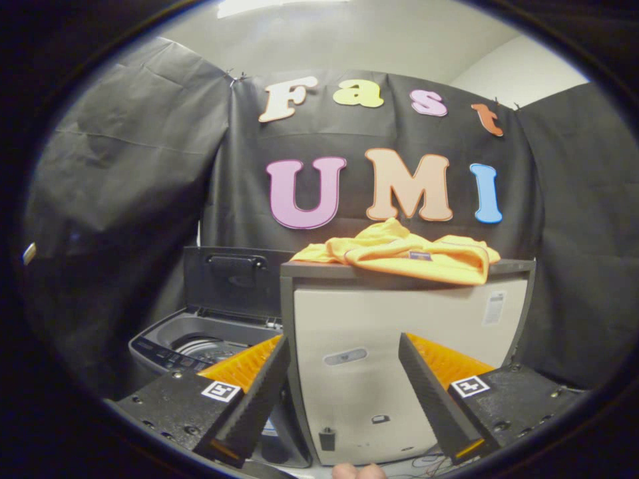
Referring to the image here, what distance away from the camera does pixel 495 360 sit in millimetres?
209

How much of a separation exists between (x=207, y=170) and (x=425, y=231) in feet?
2.75

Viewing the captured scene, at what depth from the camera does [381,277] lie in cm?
22.5

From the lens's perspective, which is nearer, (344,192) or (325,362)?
(325,362)

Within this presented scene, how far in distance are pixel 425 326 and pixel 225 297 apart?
1.676 ft

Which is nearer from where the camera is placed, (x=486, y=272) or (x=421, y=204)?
(x=486, y=272)

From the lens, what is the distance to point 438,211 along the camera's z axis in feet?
2.21

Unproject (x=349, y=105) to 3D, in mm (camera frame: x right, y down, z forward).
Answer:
(100, -629, 723)

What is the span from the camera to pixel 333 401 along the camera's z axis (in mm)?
228

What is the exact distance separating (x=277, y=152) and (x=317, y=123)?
0.20 metres

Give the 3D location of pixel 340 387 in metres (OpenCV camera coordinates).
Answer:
(0.020, 0.227, 0.227)

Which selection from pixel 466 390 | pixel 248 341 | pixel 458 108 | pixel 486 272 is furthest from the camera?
pixel 458 108

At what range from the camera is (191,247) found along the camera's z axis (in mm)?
542

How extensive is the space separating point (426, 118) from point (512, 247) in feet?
2.31

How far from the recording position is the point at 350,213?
723 millimetres

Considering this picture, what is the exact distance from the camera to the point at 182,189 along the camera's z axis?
621 millimetres

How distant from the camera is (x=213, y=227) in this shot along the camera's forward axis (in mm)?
744
